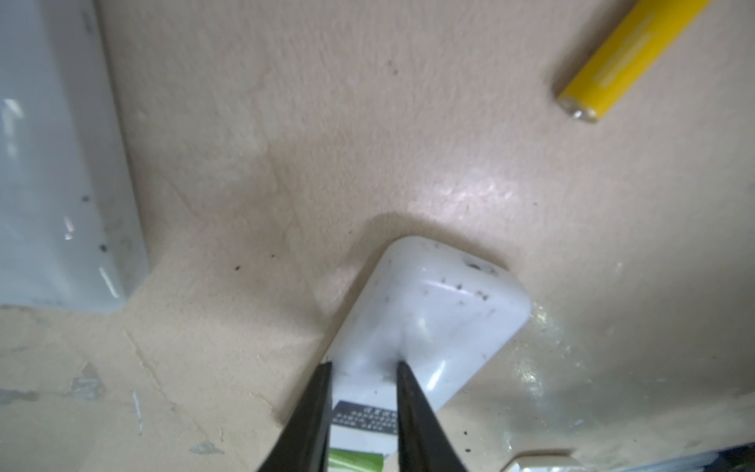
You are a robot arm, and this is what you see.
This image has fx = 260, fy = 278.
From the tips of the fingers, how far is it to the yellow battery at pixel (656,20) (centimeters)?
11.4 cm

